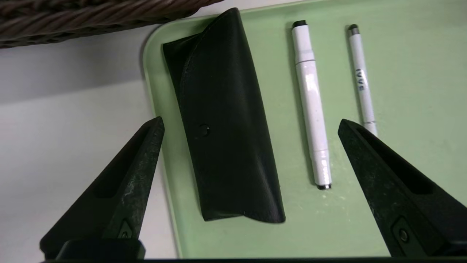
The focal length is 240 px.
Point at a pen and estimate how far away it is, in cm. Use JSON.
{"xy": [361, 77], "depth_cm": 21.7}
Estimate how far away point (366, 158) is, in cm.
9.6
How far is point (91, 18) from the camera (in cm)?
12.2
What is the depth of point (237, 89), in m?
0.178
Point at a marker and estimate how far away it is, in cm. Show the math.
Location: (310, 102)
Endpoints: (298, 21), (325, 188)
Size in pixels = sqrt((325 - 298)**2 + (188 - 21)**2) = 169 px
Real size ~ 15.2 cm
Depth = focal length * real size / size in pixels = 240 * 15.2 / 169 = 21.6 cm
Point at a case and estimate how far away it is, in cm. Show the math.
Location: (222, 120)
Endpoints: (202, 31), (246, 216)
Size in pixels = sqrt((246 - 202)**2 + (216 - 31)**2) = 190 px
Real size ~ 14.7 cm
Depth = focal length * real size / size in pixels = 240 * 14.7 / 190 = 18.6 cm
